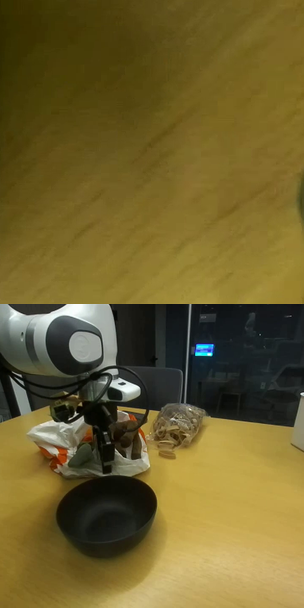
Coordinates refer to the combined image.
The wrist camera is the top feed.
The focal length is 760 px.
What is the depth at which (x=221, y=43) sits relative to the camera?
0.611 feet

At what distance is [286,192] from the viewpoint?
19.2 centimetres

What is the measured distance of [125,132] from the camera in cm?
19.8

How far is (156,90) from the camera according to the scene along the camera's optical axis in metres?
0.19

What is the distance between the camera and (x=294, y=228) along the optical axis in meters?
0.19

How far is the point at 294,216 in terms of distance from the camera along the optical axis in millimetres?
193

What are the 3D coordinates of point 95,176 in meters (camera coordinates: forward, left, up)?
(0.203, 0.014, -0.006)

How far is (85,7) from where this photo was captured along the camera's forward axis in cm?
19.2

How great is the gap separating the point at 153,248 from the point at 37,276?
3.3 cm

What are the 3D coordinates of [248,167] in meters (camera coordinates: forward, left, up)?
(0.193, -0.024, -0.004)

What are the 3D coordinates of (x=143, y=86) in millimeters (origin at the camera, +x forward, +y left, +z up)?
(194, 1, 16)

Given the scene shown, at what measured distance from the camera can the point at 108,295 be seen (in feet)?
0.69

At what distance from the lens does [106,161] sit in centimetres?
20.1
